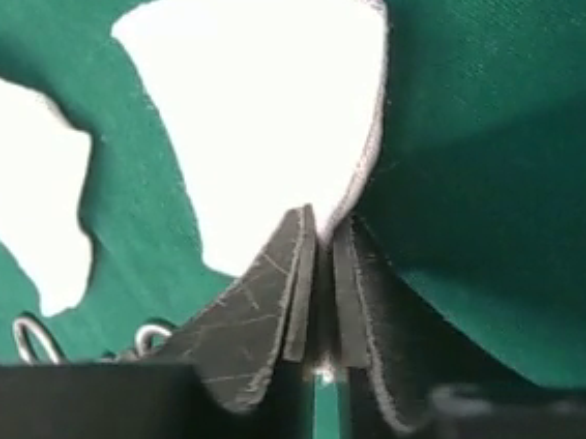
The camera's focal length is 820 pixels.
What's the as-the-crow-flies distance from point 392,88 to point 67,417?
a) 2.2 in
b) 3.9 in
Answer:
b)
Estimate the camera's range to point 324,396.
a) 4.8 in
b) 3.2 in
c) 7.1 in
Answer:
c)
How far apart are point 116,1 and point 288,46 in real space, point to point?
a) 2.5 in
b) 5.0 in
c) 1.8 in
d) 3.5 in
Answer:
c)
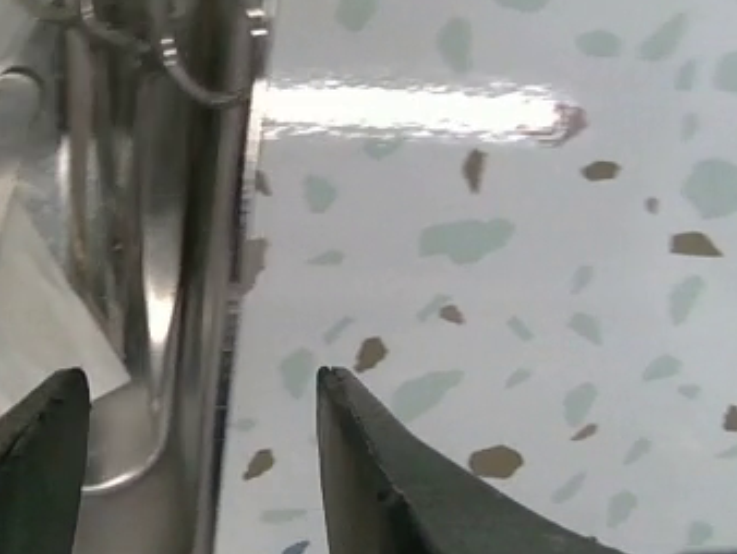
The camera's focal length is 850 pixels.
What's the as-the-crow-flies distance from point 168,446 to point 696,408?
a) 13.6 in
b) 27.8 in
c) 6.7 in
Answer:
c)
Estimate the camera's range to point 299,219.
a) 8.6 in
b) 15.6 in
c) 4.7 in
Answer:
a)
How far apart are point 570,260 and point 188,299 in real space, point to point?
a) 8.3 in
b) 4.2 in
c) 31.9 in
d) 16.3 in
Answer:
b)
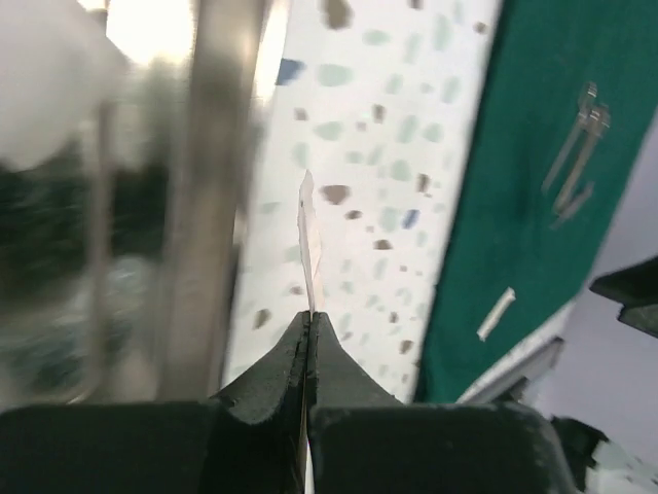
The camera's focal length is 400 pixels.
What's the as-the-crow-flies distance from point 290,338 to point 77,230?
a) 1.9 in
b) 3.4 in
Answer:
b)
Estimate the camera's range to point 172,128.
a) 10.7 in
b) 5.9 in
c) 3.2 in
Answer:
b)
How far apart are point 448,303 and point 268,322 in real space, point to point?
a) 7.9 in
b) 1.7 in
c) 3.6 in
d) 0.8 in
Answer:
a)
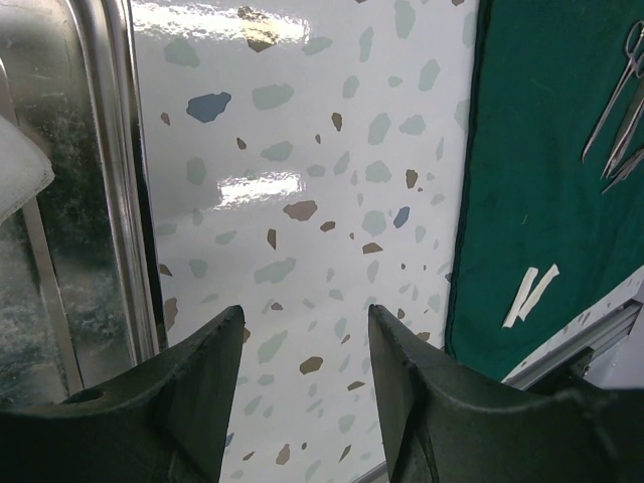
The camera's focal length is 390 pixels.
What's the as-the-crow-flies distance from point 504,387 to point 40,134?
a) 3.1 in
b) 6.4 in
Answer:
b)
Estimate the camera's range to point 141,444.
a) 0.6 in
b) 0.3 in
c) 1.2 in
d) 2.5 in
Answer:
d)
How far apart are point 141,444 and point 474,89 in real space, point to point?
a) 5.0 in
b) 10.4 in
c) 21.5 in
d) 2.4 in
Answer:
b)
